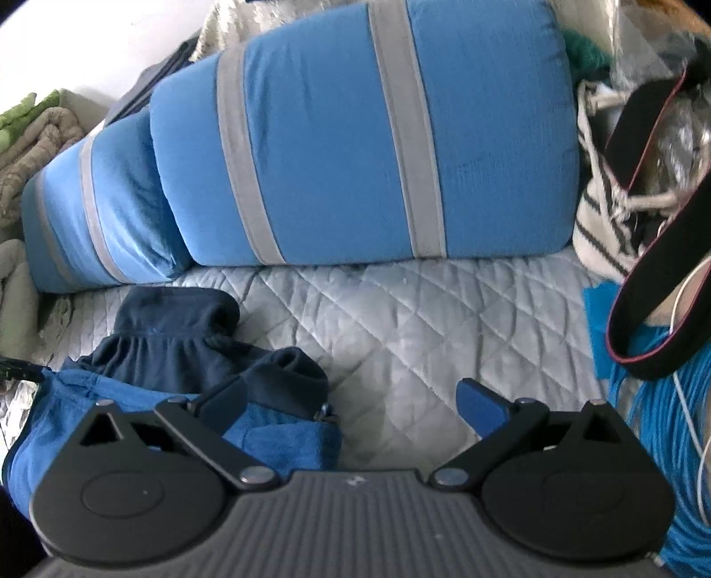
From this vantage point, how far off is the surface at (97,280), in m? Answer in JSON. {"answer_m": 0.580}
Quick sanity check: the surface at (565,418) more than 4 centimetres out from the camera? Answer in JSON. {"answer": true}
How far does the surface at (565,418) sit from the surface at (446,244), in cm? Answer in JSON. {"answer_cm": 32.6}
